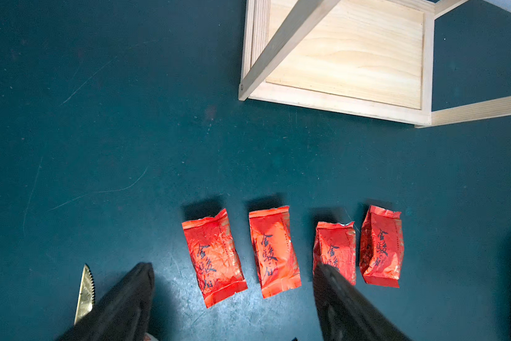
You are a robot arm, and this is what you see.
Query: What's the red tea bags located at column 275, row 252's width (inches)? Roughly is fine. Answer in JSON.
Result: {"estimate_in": 2}
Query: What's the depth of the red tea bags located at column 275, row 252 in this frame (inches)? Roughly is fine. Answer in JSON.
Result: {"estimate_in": 10}
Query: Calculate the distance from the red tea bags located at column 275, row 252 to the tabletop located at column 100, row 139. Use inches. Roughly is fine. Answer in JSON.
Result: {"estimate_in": 10}
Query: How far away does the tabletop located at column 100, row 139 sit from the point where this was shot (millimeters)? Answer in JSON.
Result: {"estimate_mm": 241}
